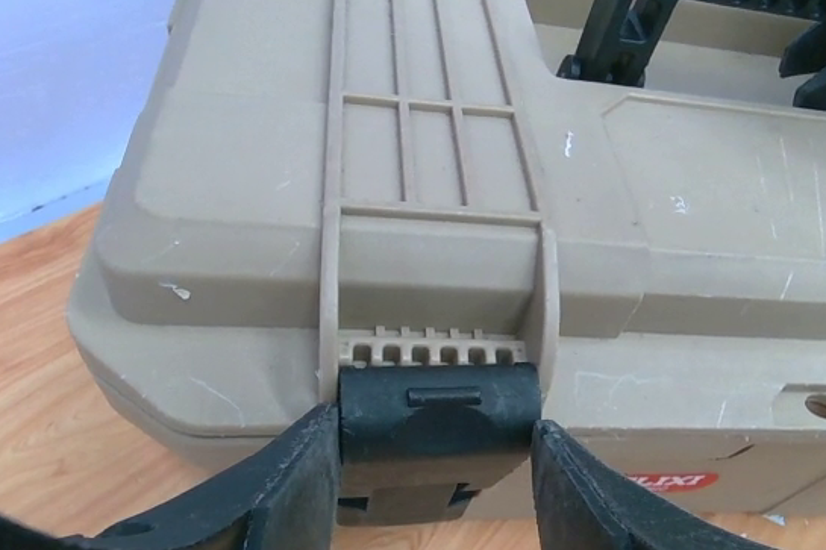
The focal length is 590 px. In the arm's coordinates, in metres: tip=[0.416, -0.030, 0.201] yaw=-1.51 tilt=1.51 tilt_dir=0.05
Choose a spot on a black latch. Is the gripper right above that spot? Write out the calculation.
Black latch: pixel (431, 437)
Going straight down, the gripper lands at: (439, 425)
Error right in the image ≈ -0.002 m
Error up in the image ≈ -0.005 m
Image right, in the arm's axes = (cos(yaw), sin(yaw)) = (cos(-1.51), sin(-1.51)) = (0.061, -0.998)
Image up, in the arm's axes = (-sin(yaw), cos(yaw)) = (0.998, 0.061)
Move = error right × image right + error up × image up = -0.002 × (0.061, -0.998) + (-0.005) × (0.998, 0.061) = (-0.005, 0.002) m
Target = tip + move = (0.416, -0.030) + (-0.005, 0.002) = (0.411, -0.028) m
Distance to move = √((-0.005)² + 0.002²) = 0.005 m
Lined up (within 0.02 m)? 0.005 < 0.02, so yes
